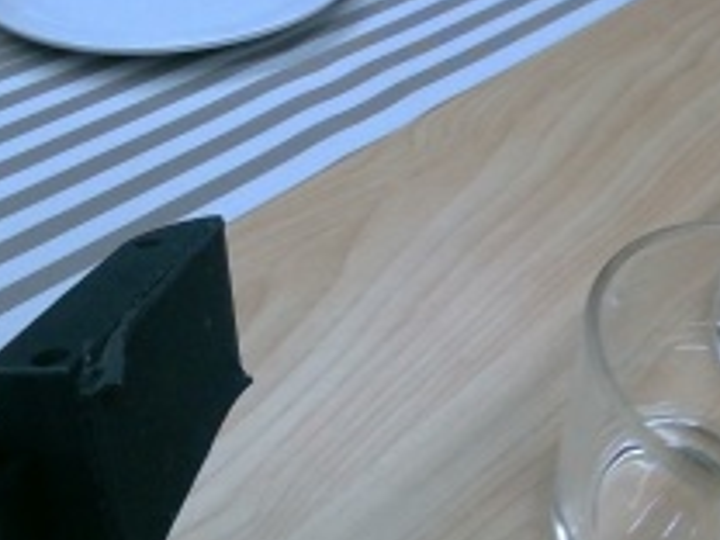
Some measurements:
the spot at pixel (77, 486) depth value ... 8 cm
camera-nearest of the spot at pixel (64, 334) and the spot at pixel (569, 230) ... The spot at pixel (64, 334)
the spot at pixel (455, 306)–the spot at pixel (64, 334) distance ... 20 cm
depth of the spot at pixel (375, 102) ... 35 cm
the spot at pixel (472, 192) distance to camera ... 31 cm
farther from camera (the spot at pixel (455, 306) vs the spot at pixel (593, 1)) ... The spot at pixel (593, 1)
